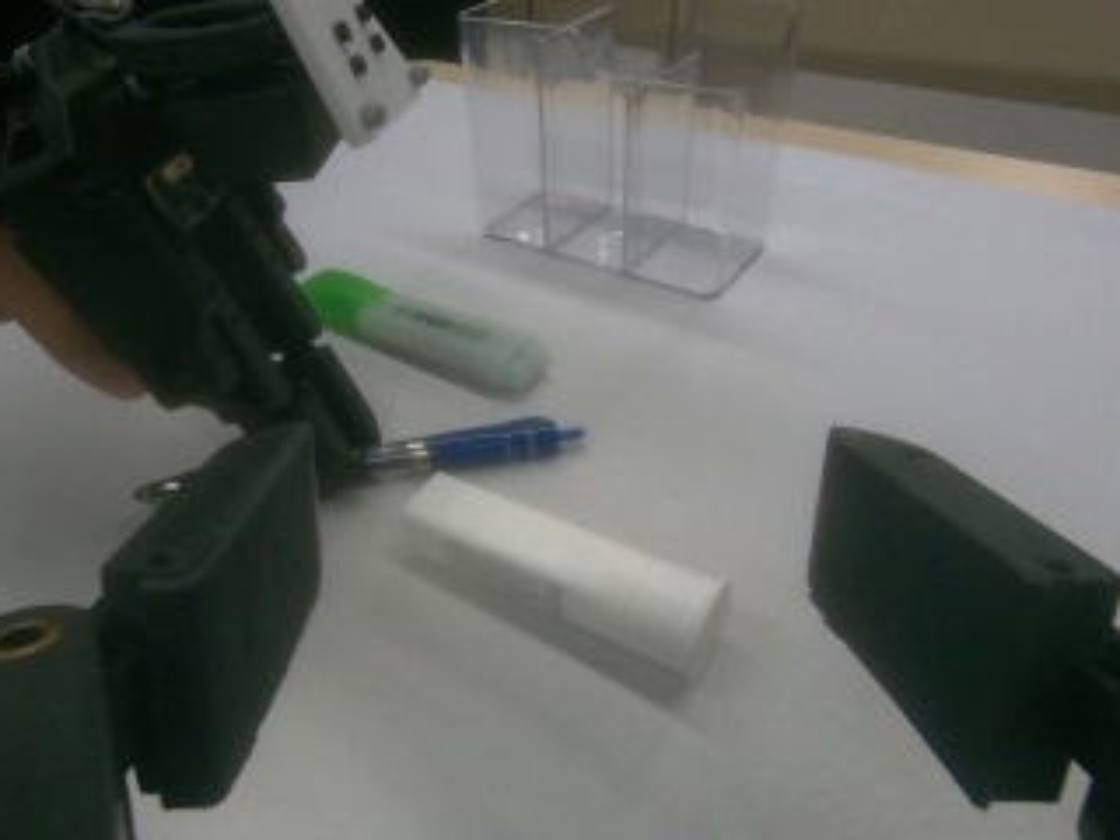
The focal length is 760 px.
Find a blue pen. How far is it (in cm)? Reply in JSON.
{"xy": [526, 439], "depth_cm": 25.5}
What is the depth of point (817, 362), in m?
0.29
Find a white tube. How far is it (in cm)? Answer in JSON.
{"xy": [649, 603], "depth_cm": 18.2}
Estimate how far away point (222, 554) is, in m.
0.07
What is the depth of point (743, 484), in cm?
24.1
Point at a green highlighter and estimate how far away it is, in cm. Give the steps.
Location: (453, 341)
Edge pixels: (412, 359), (430, 306)
Size in the image = √((430 − 412)² + (359 − 306)²) = 56 px
True size ≈ 2.3 cm
Depth = focal length × true size / size in the image = 760 × 2.3 / 56 = 31.2 cm
